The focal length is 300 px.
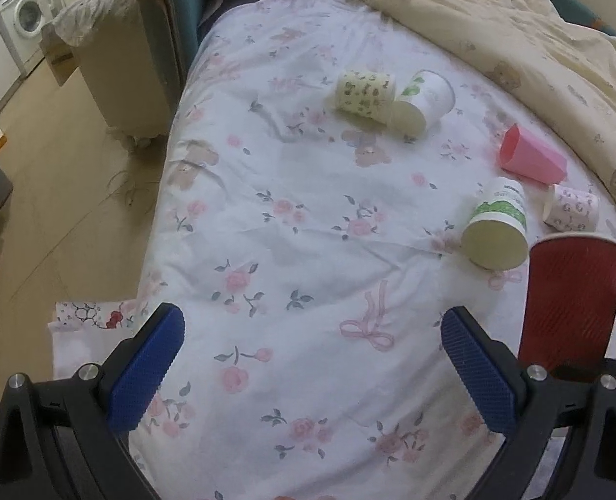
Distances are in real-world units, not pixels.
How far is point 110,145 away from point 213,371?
3.563 feet

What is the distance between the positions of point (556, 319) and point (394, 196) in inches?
8.20

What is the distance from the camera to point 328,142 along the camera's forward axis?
334 mm

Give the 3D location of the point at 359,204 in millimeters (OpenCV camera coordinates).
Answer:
(53, -45, 301)

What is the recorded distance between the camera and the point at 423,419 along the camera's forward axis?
21.2 cm

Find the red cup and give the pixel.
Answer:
[573, 301]

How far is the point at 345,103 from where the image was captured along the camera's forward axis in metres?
0.334

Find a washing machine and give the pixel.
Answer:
[27, 11]

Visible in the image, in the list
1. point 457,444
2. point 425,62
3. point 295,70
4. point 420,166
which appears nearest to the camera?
point 457,444

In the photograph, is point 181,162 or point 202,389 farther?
point 181,162

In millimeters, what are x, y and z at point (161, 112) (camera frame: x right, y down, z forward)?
(-409, -372, 706)

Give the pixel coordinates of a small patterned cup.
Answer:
[573,208]

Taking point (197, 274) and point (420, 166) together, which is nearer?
point (197, 274)

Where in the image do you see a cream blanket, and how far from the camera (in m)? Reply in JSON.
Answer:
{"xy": [532, 28], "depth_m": 0.483}

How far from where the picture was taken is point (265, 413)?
7.95 inches

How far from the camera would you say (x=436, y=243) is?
0.288 metres

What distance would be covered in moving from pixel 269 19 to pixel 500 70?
441mm

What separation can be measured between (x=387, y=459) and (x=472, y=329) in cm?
17.9

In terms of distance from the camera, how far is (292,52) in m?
0.398

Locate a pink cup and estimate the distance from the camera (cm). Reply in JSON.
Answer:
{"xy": [532, 156], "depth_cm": 30.6}

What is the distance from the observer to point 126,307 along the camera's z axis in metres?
0.538

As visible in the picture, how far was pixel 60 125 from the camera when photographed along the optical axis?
0.983 m

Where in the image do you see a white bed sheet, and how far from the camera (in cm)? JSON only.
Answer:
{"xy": [291, 240], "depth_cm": 27.7}
